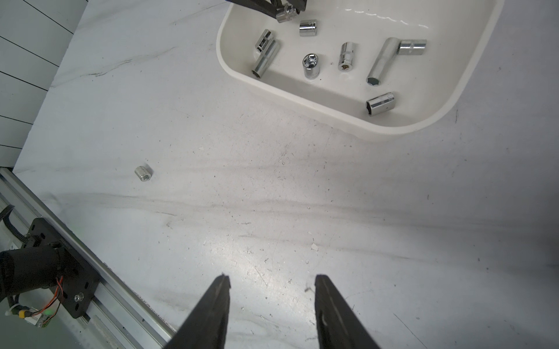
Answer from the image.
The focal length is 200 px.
Q: so is the small chrome socket @ x=311, y=67 left of the tool tip or what
A: No
Q: Teleop check — nudging the hand 0.3 m forward, would it still be short of the small chrome socket @ x=311, y=67?
A: No
